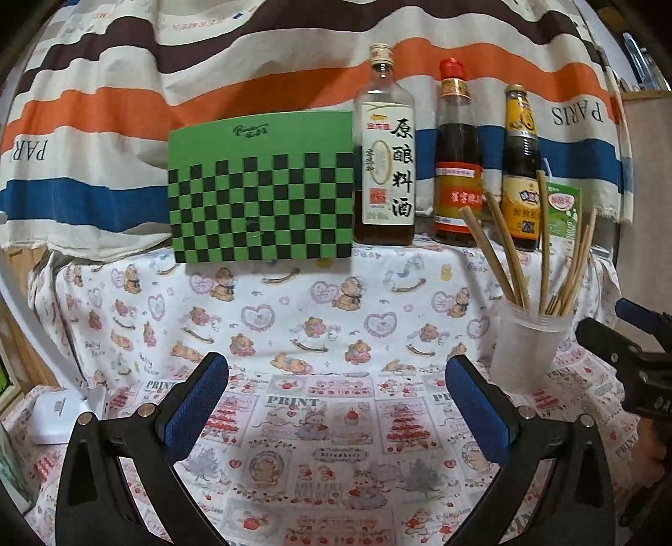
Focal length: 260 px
- more distant of pixel (404, 170) / pixel (209, 405): pixel (404, 170)
- 3D dist pixel (389, 332) to pixel (404, 170) (centimetres): 17.9
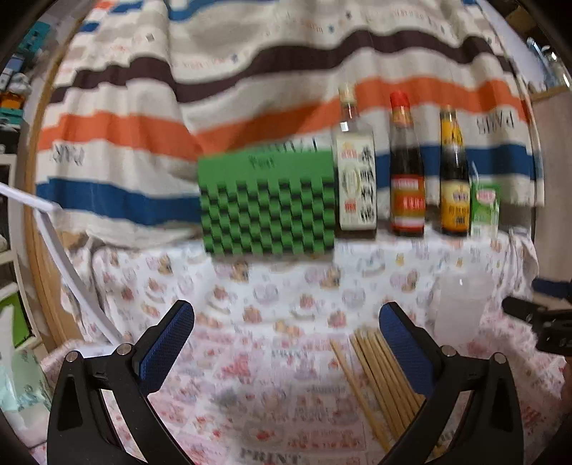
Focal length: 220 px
- more distant of pixel (391, 223) / pixel (327, 166): pixel (391, 223)
- 3D dist pixel (325, 240) to pixel (376, 122) (centimetres): 22.9
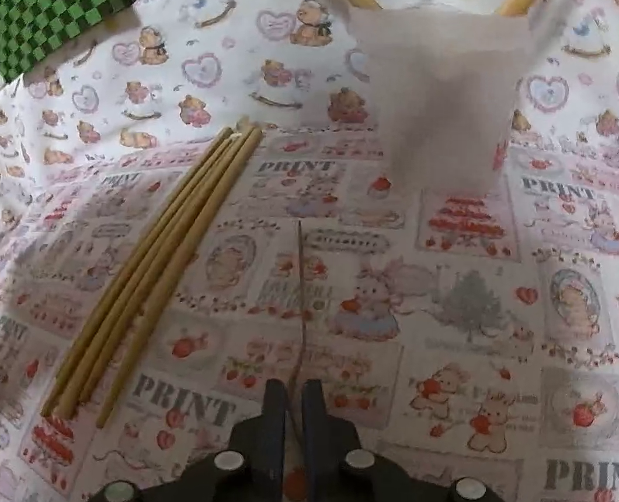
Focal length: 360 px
- more distant of pixel (30, 272) / pixel (445, 490): pixel (30, 272)
- 3D dist pixel (256, 346) to pixel (224, 311) (centimetres): 2.7
